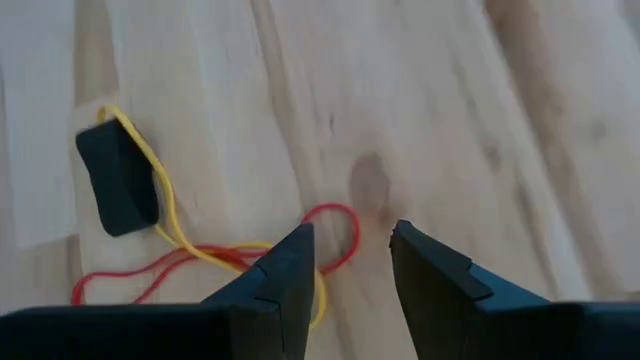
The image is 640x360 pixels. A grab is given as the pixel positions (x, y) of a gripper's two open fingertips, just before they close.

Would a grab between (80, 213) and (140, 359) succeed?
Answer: No

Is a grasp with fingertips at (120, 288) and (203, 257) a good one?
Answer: No

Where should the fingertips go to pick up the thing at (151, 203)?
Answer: [[80, 213], [196, 141]]

